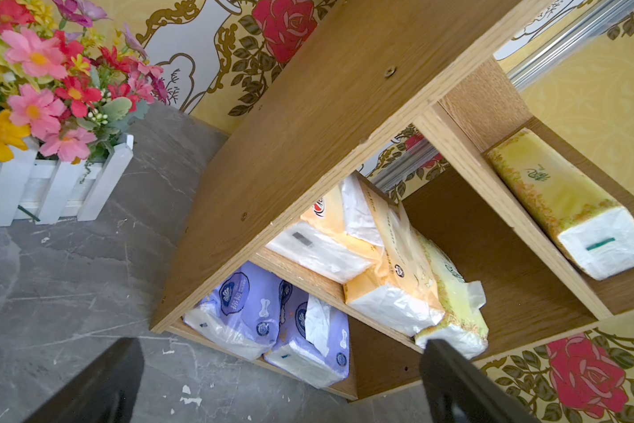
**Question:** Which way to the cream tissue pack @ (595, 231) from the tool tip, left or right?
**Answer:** Right.

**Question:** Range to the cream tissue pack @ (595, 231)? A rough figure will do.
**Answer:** Roughly 0.25 meters.

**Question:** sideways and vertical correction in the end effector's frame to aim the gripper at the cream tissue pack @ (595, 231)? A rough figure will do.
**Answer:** Right 0.27 meters; down 0.06 meters.

